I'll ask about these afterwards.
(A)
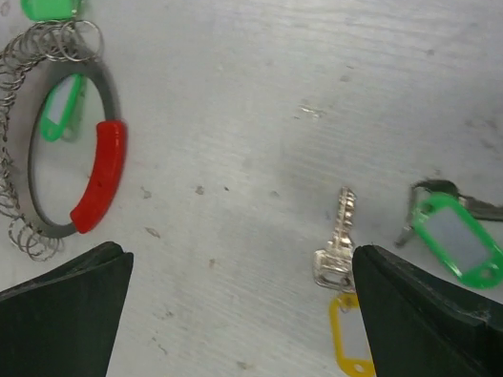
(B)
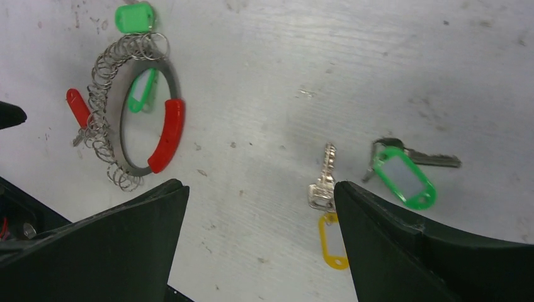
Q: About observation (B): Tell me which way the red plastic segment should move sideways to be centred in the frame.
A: right
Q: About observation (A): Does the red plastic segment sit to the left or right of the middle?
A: left
